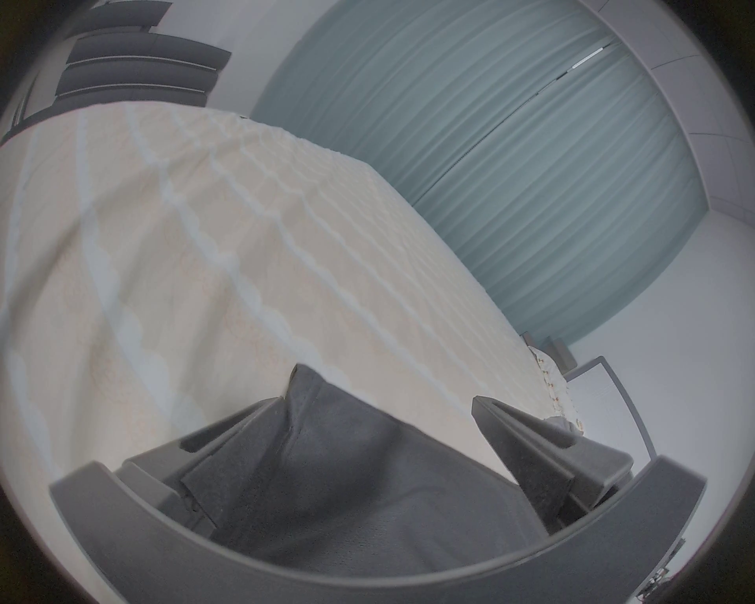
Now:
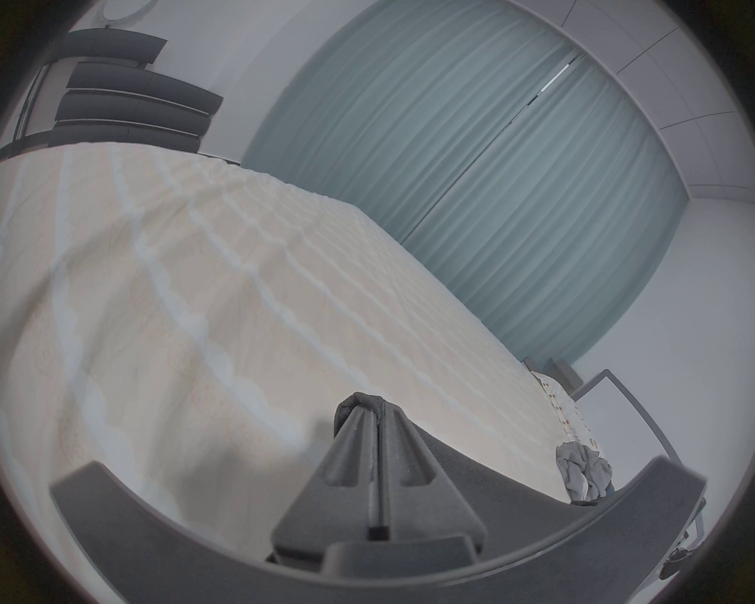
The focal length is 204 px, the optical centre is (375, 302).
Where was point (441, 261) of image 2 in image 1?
[450, 227]
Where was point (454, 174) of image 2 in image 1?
[472, 140]
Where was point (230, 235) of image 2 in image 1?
[251, 184]
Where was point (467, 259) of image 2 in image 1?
[477, 228]
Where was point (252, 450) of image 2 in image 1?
[278, 368]
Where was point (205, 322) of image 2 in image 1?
[235, 259]
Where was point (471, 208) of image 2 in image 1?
[486, 177]
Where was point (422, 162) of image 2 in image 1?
[439, 125]
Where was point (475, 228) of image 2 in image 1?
[488, 197]
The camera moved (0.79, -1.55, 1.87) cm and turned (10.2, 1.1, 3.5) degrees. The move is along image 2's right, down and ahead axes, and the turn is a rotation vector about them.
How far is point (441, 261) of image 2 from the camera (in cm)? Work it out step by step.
In image 1: (450, 227)
Lens distortion: small
With the camera's turn undone = (450, 227) rotated by (-10.2, -1.1, -3.5) degrees = (439, 262)
Shift in x = 439 - 441 = -2 px, too small to triangulate
Depth by eye ≈ 130.6 cm
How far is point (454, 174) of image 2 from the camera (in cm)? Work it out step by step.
In image 1: (472, 140)
Lens distortion: too large to triangulate
Depth by eye ≈ 114.2 cm
